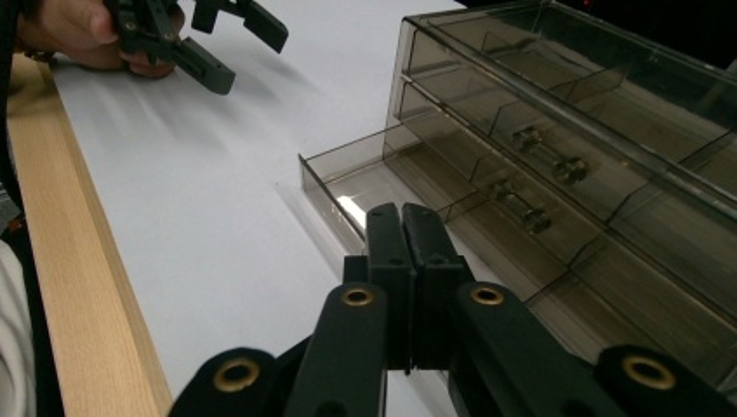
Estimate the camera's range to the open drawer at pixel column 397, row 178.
~27.8 centimeters.

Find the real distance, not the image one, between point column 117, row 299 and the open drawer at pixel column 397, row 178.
~19.2 centimeters.

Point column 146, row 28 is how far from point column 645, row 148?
~29.5 centimeters.

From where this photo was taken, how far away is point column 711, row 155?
~20.2 centimeters.

